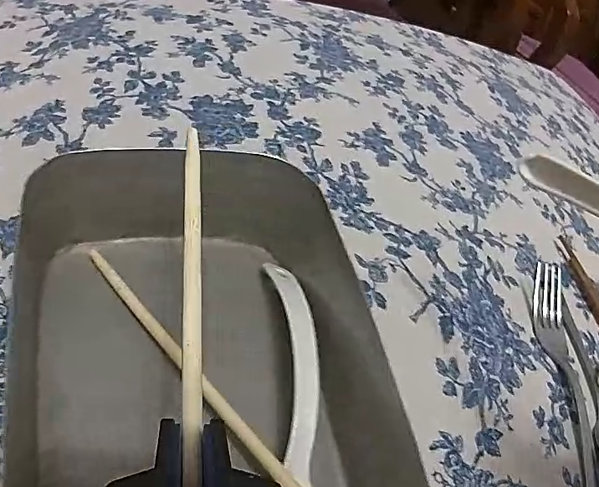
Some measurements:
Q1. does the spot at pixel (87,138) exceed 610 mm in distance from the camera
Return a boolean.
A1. False

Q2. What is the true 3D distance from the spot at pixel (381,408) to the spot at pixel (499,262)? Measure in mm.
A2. 182 mm.

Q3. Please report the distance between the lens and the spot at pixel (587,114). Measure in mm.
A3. 643 mm.

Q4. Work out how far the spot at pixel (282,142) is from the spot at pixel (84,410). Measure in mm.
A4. 218 mm.

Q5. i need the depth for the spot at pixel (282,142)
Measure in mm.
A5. 335 mm.

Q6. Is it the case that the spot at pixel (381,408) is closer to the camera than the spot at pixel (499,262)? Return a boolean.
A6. True

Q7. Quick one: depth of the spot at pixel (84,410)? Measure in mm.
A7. 173 mm.

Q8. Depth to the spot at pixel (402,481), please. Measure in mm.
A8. 158 mm.

